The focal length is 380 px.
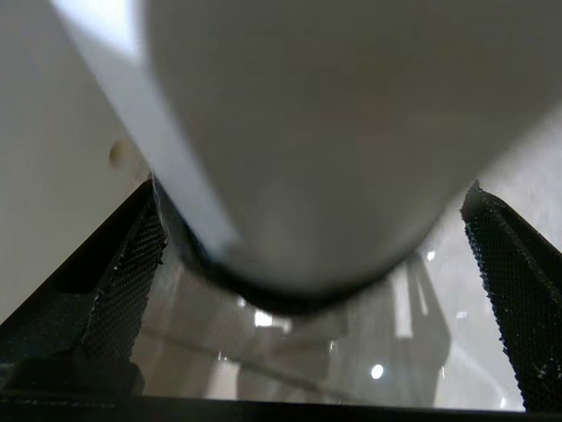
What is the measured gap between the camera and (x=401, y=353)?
25.2 centimetres

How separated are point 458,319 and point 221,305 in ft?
0.541

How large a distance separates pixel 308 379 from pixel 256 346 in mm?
40

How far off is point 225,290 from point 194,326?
3.2cm

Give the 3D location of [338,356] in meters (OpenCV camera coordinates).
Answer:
(0.039, 0.098, 0.253)

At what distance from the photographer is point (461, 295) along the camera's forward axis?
0.863 feet

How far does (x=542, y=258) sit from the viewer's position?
0.084 metres

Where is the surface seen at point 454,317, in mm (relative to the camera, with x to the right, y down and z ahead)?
(120, 74, 259)

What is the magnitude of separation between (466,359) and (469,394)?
0.021 m

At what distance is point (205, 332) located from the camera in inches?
10.24

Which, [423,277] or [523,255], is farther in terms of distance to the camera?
[423,277]

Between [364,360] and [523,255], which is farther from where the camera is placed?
[364,360]

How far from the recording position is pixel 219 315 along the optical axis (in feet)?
0.866

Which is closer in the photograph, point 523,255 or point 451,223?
point 523,255

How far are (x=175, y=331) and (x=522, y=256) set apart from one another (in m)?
0.229

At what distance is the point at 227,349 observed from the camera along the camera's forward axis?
0.256 meters

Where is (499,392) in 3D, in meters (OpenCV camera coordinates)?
(0.143, 0.119, 0.241)

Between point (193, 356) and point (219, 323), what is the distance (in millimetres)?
28

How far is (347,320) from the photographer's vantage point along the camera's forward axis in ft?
0.855

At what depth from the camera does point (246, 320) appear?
26.2cm

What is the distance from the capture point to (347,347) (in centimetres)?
25.5
